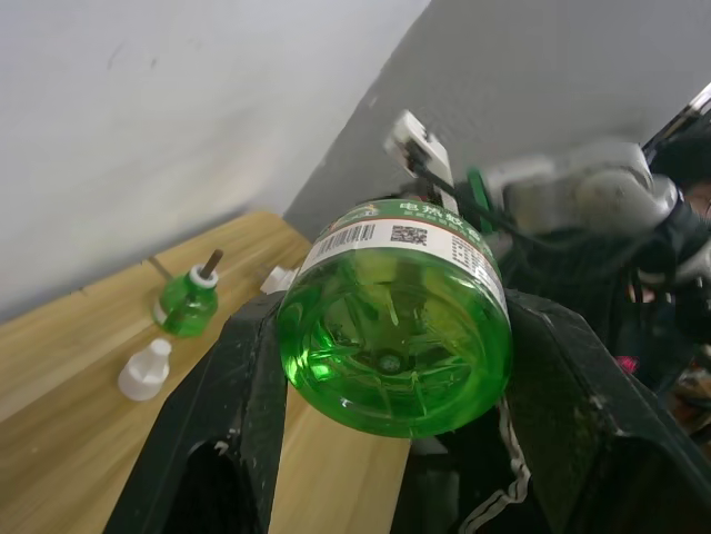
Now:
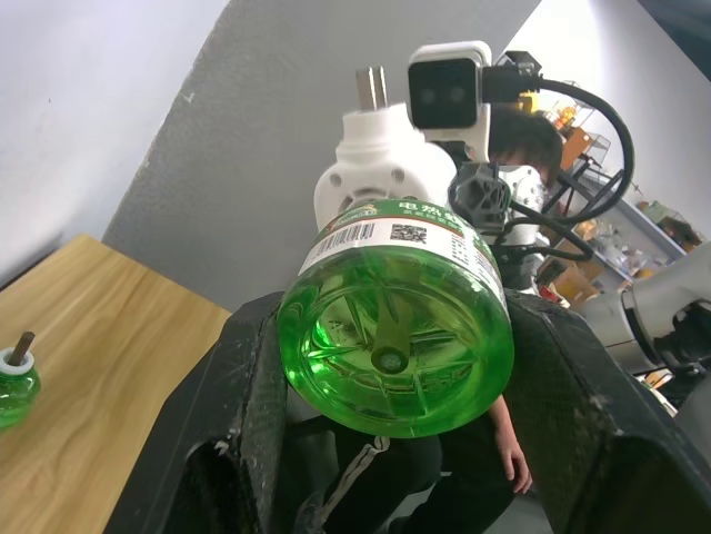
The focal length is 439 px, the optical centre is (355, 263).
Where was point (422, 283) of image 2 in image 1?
moved
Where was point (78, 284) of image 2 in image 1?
[256, 243]
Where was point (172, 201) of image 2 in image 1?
[341, 198]
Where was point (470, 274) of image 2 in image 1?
moved
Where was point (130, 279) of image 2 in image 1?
[298, 250]
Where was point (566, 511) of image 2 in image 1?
on the gripper
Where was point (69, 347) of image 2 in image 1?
[242, 289]
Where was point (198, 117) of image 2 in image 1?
[376, 120]
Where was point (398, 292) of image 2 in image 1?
moved
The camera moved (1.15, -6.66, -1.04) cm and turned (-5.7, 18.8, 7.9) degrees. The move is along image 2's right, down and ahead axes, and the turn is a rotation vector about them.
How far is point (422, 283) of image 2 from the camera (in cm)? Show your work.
In image 1: it moved, so can't triangulate
Depth ~ 8.1 cm
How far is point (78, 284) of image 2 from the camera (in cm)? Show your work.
In image 1: (256, 243)
Lens distortion: small
With the camera's turn undone = (256, 243) rotated by (5.7, -18.8, -7.9) degrees = (79, 220)
Parallax in y = 220 - 284 = -64 px
Pixels from centre = 220 - 263 = -43 px
Depth = (focal length * move down - pixels from centre * move ahead) / parallax = (439 * (-6.66) - (-43) * (-1.04)) / (-64) = (-2923.74 - 44.72) / (-64) = -2968.46 / (-64) = 46.4 cm
